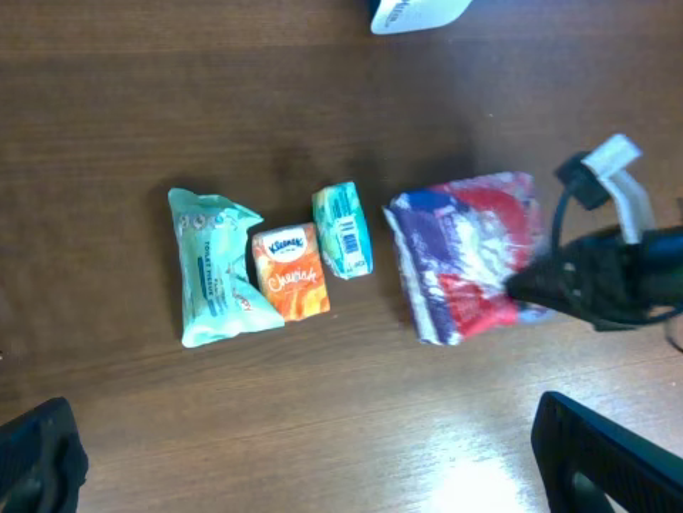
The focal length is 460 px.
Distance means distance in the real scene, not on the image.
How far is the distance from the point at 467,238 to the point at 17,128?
36.6 centimetres

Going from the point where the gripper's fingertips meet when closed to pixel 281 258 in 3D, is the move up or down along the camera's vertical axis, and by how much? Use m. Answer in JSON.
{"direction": "up", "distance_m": 0.032}

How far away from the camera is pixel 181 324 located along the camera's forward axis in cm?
38.0

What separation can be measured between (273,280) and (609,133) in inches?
15.01

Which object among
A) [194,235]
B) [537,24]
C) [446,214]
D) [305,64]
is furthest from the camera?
[537,24]

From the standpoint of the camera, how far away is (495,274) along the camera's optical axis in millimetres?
391

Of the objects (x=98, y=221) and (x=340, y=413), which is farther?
(x=340, y=413)

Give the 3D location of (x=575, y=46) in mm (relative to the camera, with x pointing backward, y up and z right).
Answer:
(-481, 212, 235)

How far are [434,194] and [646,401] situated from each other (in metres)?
0.36

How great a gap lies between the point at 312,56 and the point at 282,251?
17.6 centimetres

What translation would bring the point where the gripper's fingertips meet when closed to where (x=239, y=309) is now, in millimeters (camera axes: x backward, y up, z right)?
(-258, -7, -71)

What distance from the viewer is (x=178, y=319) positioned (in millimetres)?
380

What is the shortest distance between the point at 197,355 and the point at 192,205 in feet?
0.42

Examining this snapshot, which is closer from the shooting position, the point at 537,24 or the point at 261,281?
the point at 261,281

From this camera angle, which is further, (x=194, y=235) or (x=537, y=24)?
(x=537, y=24)

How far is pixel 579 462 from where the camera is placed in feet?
0.27

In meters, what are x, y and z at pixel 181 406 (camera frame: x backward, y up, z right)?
(-0.382, -0.127, -0.136)

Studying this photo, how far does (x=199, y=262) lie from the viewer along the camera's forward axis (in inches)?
13.49

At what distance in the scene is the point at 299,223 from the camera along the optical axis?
16.00 inches

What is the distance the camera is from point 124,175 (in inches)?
14.37

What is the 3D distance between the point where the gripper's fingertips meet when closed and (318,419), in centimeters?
34.1

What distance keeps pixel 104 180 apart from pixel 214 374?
0.605ft

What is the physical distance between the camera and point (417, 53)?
43.4 cm

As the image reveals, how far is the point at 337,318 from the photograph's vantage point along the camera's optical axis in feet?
1.37

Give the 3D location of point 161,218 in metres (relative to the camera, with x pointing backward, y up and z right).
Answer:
(-0.374, 0.031, -0.150)

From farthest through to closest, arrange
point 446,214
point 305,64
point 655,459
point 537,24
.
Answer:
point 537,24 > point 305,64 > point 446,214 > point 655,459

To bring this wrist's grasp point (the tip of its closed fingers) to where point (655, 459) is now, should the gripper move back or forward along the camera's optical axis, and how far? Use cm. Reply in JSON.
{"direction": "back", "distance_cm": 2.6}
